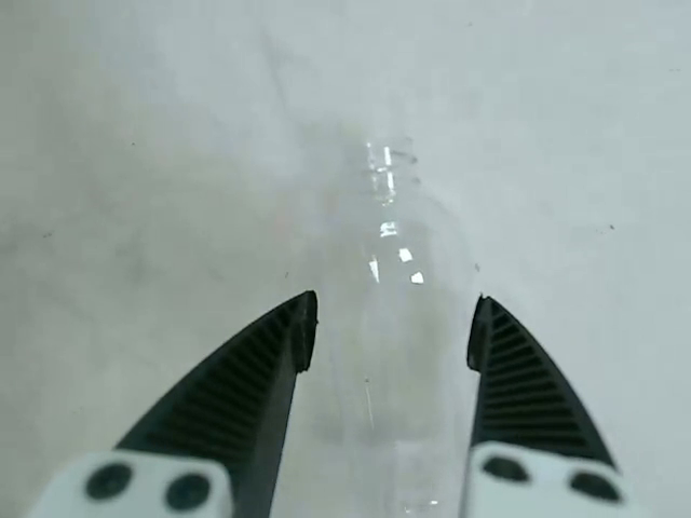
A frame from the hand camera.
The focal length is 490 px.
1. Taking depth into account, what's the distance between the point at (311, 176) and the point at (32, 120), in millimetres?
88 millimetres
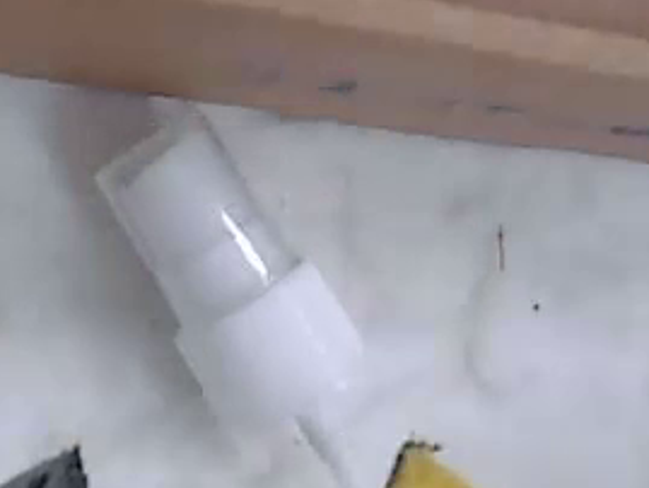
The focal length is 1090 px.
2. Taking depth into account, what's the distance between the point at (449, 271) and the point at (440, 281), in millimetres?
3 millimetres
